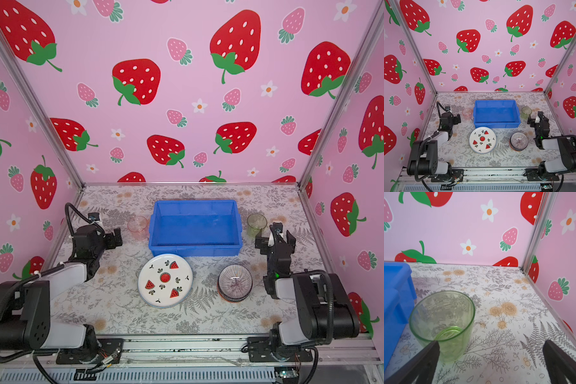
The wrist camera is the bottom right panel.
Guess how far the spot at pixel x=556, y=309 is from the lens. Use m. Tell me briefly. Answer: Looks like 0.341 metres.
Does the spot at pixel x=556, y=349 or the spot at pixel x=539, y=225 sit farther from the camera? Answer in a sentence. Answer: It's the spot at pixel x=539, y=225.
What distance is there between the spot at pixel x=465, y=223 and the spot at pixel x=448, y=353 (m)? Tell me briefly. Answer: Best guess: 0.393 metres.
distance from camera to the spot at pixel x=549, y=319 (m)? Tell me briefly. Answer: 0.268 metres from the camera.
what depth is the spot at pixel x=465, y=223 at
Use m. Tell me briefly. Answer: 0.401 metres from the camera.
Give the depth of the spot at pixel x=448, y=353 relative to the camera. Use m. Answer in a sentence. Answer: It's roughly 0.155 metres from the lens.
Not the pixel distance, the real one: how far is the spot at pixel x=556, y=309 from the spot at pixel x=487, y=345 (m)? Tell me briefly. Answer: Roughly 0.278 metres in a straight line.
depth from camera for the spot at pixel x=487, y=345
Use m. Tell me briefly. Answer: Roughly 0.216 metres.
